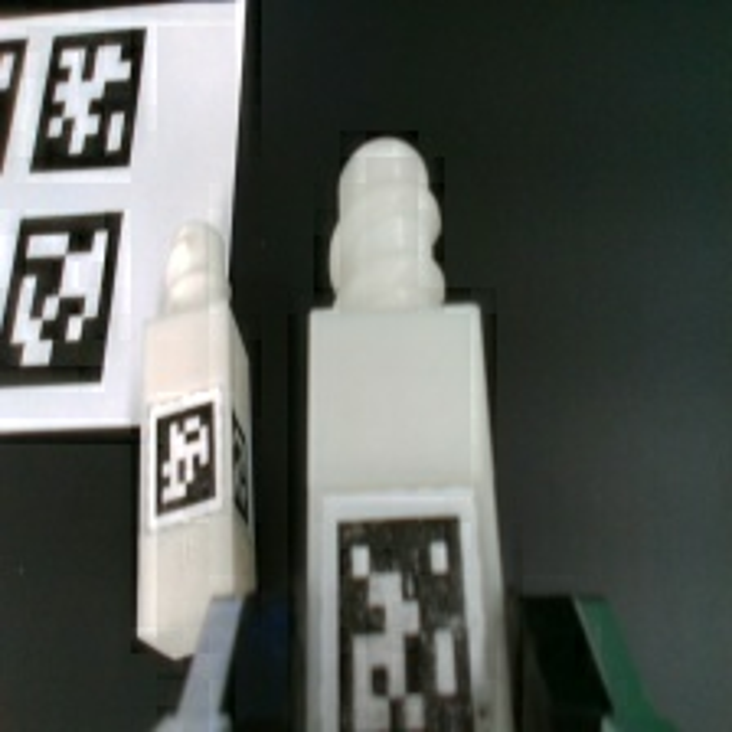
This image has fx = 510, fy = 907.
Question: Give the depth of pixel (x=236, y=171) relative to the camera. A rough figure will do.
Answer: It's roughly 23 centimeters from the lens.

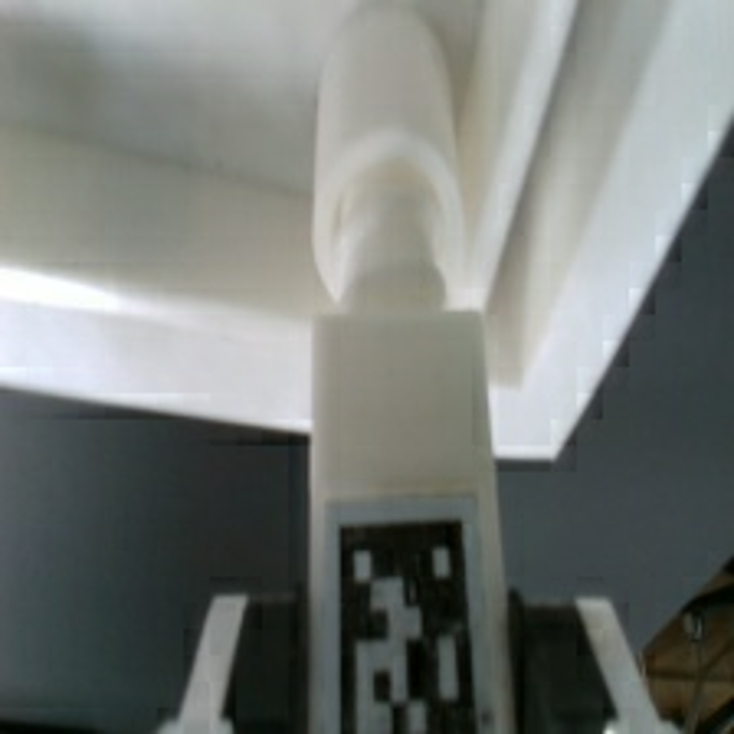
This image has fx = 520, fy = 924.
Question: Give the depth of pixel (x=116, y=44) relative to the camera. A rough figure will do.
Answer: It's roughly 12 centimeters from the lens.

